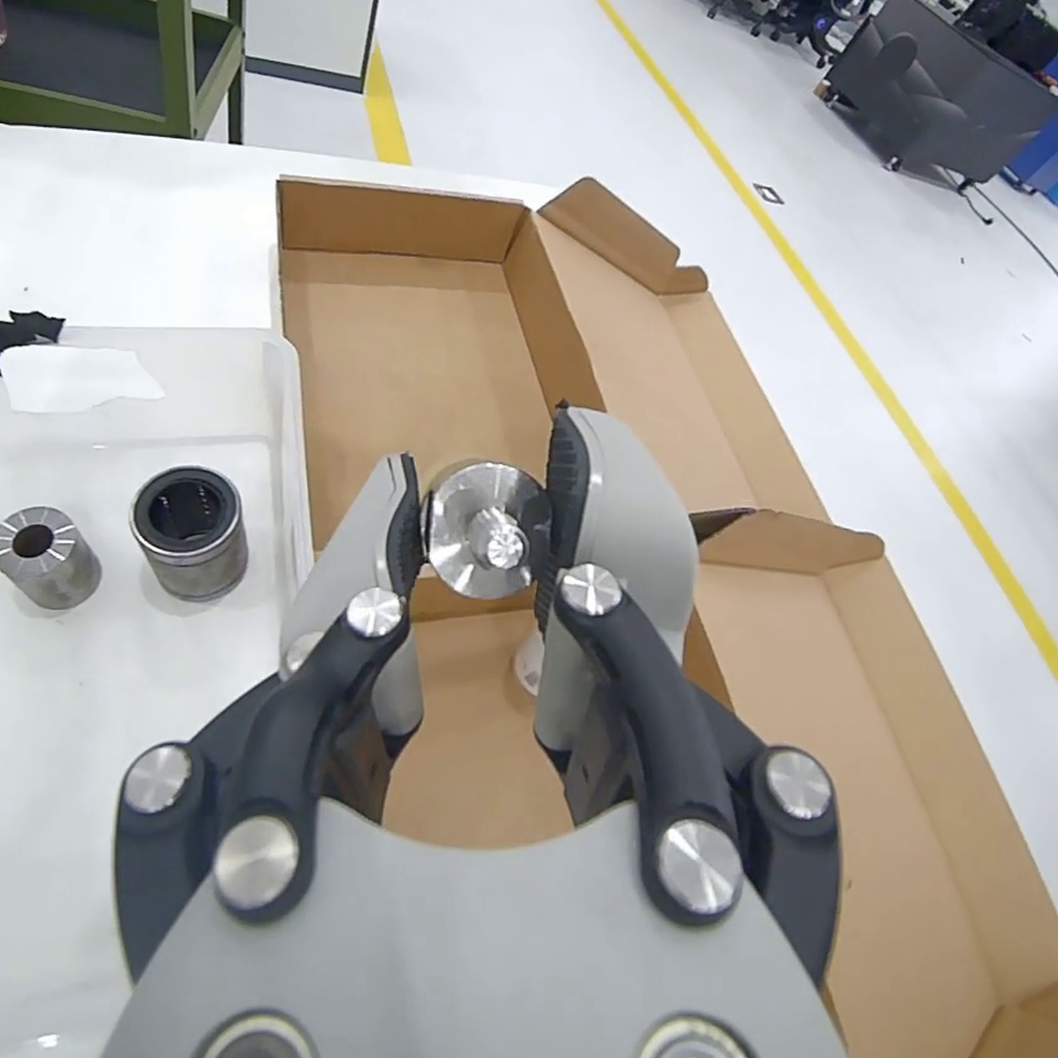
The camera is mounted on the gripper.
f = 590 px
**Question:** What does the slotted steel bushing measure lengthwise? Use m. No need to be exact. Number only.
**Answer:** 0.06

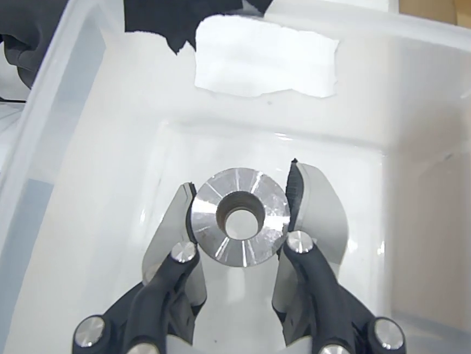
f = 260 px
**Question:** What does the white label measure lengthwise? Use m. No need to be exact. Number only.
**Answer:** 0.07

